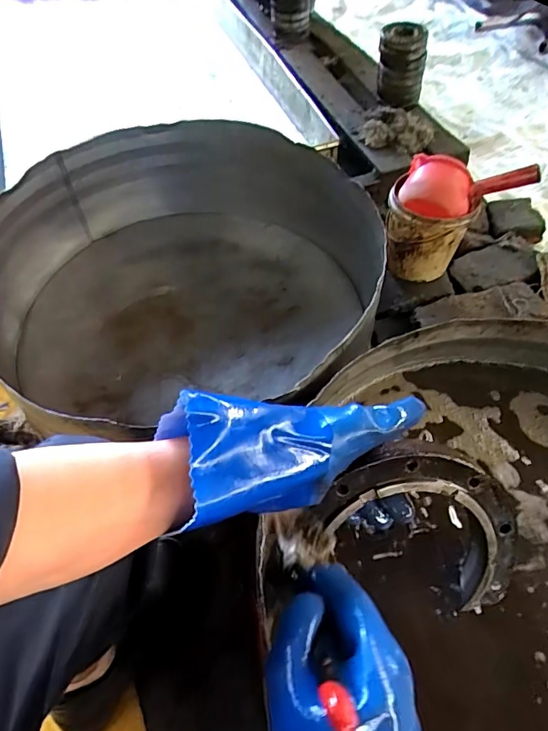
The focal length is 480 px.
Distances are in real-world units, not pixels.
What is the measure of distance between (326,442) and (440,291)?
0.794 meters

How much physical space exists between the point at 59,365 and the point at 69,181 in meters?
0.312

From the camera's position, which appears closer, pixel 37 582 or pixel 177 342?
pixel 37 582

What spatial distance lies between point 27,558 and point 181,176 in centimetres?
78.4

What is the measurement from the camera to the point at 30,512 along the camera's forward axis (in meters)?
0.294

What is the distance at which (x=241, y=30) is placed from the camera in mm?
1290

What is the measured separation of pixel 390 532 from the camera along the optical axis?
510 mm

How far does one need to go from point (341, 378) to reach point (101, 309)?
0.496m

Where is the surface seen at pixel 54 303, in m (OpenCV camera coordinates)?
(-0.385, -0.108, 0.850)

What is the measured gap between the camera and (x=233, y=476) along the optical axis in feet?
1.087

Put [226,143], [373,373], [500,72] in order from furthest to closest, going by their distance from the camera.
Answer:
1. [500,72]
2. [226,143]
3. [373,373]

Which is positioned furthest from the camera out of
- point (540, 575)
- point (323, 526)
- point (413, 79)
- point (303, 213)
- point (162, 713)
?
point (413, 79)

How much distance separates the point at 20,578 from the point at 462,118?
166.7 cm

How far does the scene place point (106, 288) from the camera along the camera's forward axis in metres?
0.879

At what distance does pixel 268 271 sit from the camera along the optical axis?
88.6 cm

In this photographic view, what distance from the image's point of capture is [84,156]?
0.821m

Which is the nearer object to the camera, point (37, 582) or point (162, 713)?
point (37, 582)

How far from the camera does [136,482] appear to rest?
32.6 cm

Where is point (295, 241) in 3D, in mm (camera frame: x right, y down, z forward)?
(41, -234, 913)

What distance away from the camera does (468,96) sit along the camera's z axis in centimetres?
156.5

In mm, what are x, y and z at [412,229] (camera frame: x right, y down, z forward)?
(273, -268, 954)

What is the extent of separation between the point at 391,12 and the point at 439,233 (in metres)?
1.441

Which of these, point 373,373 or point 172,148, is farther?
point 172,148
